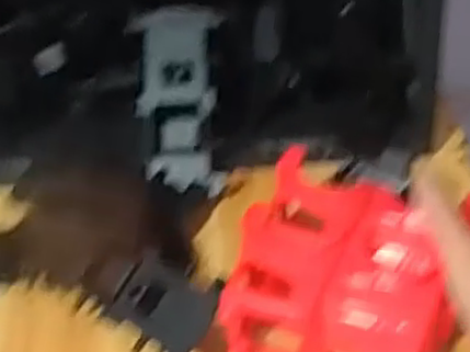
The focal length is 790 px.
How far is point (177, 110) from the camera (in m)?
0.62
